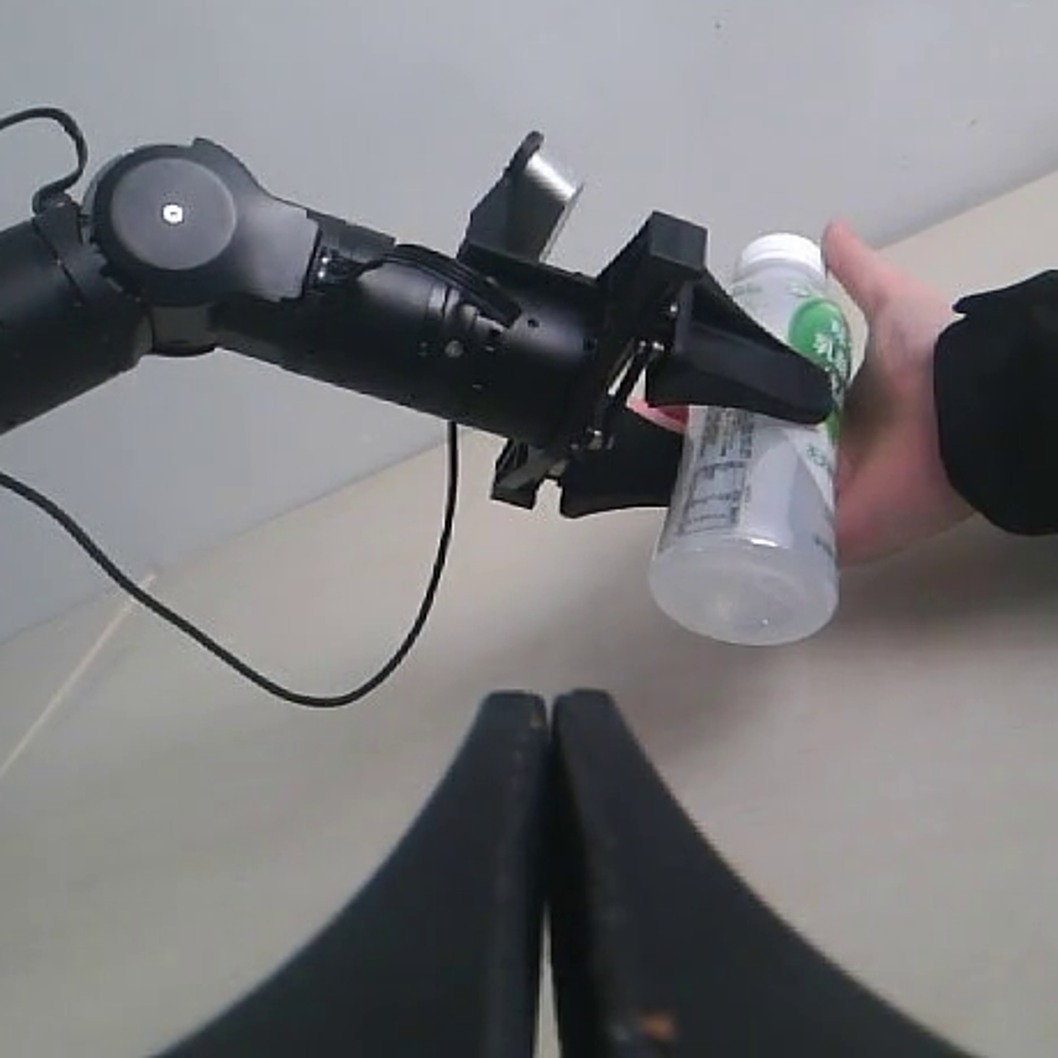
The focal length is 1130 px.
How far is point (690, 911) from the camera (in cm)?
7.7
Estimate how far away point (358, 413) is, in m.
0.905
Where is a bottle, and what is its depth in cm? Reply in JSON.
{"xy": [743, 568], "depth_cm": 36.1}
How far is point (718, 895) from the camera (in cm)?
7.9
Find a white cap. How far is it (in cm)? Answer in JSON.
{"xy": [784, 250], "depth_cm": 45.8}
